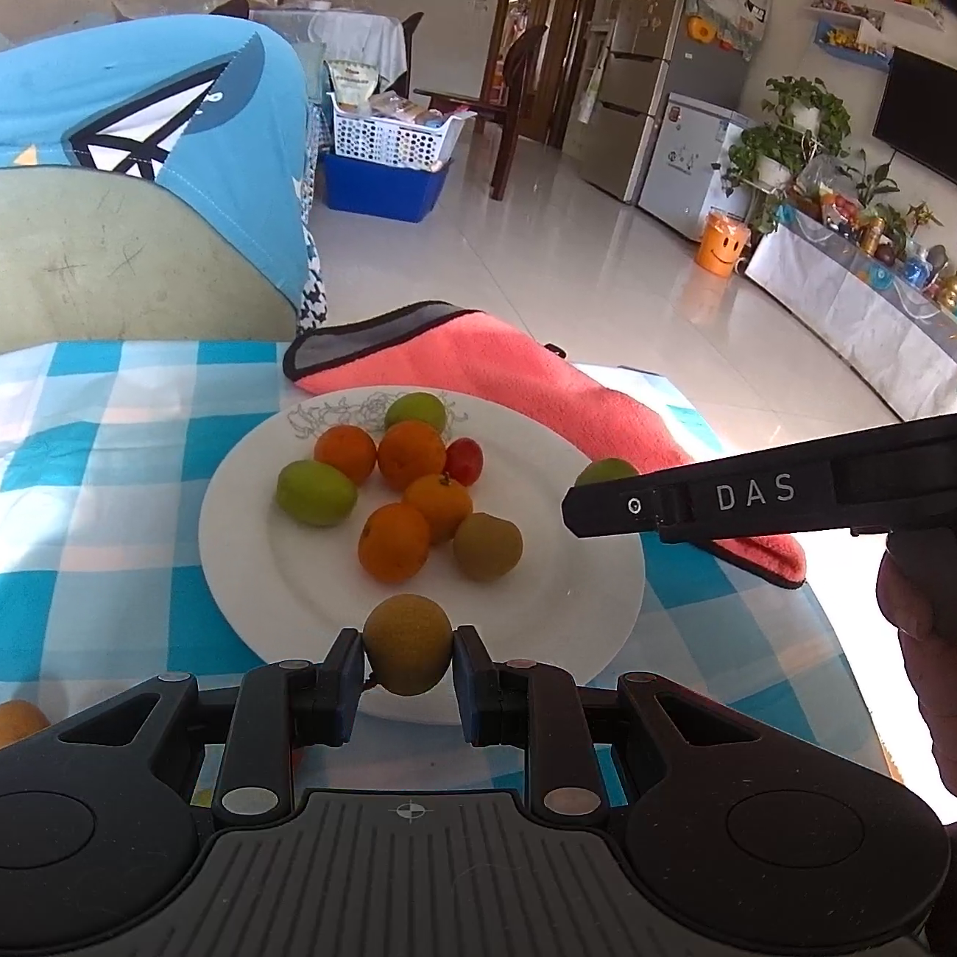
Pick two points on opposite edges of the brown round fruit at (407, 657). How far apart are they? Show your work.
Actual size ≈ 2.8 cm
Edge pixels: (407, 594), (407, 696)
Size in pixels = 696 - 594 = 102 px
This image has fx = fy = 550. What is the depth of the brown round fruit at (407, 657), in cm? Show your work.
Depth = focal length · actual size / size in pixels = 550 · 2.8 / 102 = 15.1 cm
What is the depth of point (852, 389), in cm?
144.5
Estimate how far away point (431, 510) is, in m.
0.235
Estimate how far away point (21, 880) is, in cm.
3.8
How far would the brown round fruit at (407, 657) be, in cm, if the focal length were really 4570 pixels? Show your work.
Depth = focal length · actual size / size in pixels = 4570 · 2.8 / 102 = 125.5 cm
